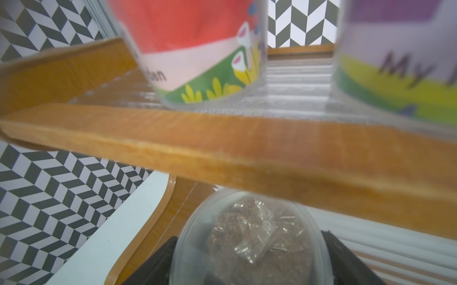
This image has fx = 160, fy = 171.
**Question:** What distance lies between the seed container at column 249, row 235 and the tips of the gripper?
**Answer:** 0.6 inches.

